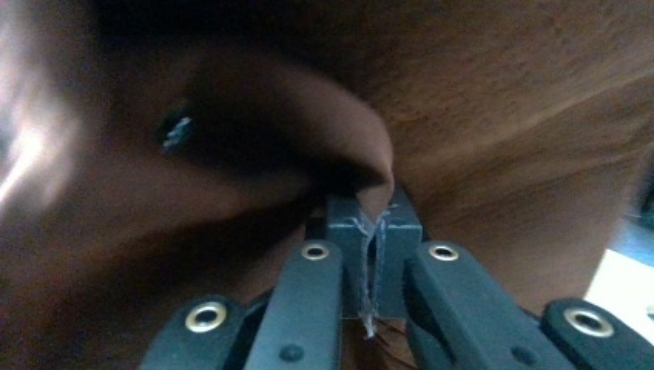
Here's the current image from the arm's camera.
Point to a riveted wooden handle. Not in the image
Roughly how far is point [310, 107] from point [235, 309] in the actual scene in centimeters? Approximately 6.9 cm
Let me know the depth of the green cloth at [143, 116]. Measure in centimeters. Not visible
camera to the brown fabric at [363, 147] distance pls
Measure in centimeters. Approximately 9.7 cm
How far away from the viewer does point [451, 298] sit in centimeters? Approximately 6.1 cm
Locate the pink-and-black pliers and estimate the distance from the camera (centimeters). Not visible
